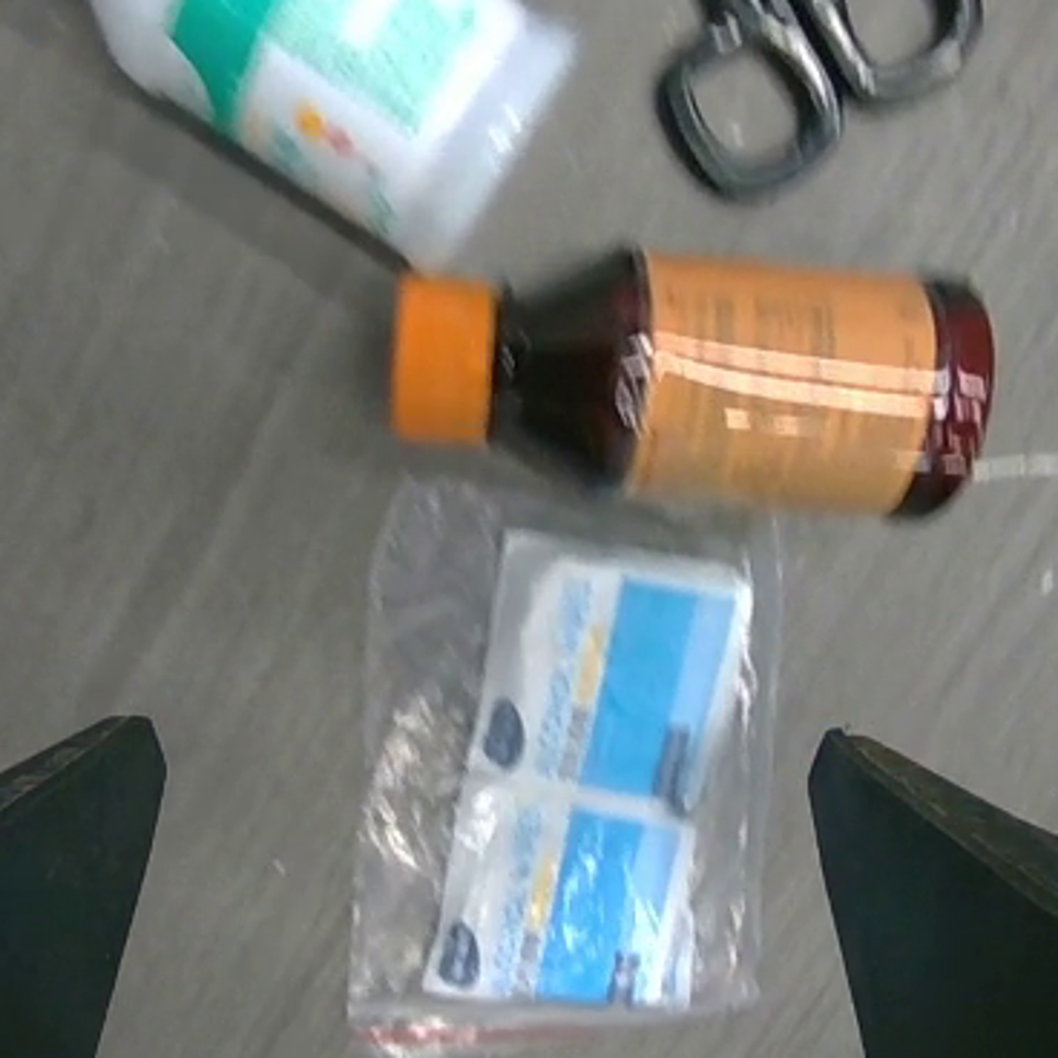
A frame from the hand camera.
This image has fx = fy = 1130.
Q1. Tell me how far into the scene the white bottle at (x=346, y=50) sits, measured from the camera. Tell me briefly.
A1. In camera coordinates, the white bottle at (x=346, y=50) has a depth of 166 mm.

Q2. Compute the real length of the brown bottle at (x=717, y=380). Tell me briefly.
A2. Lengthwise, the brown bottle at (x=717, y=380) comes in at around 99 mm.

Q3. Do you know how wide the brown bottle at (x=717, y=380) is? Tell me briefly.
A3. To grasp the brown bottle at (x=717, y=380), the gripper must open about 40 mm.

